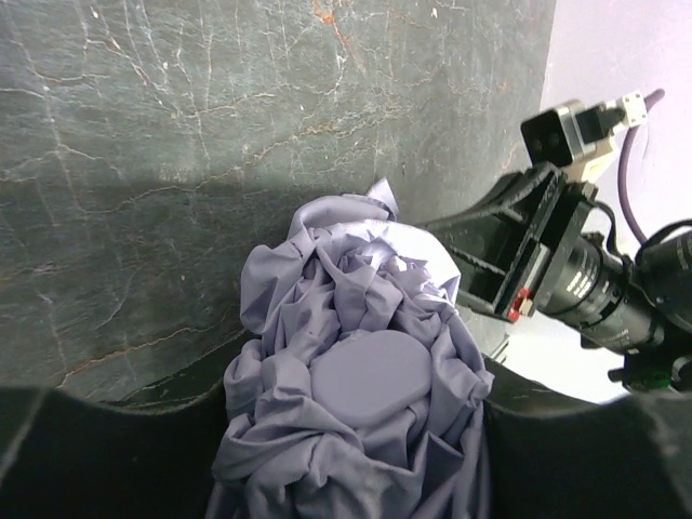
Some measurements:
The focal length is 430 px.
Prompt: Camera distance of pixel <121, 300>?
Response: 13.1 centimetres

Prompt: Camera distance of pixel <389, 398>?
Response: 8.3 centimetres

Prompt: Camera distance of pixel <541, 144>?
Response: 30.9 centimetres

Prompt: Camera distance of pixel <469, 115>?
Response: 39.4 centimetres

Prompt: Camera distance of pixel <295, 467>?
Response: 7.3 centimetres

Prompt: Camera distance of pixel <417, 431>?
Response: 8.4 centimetres

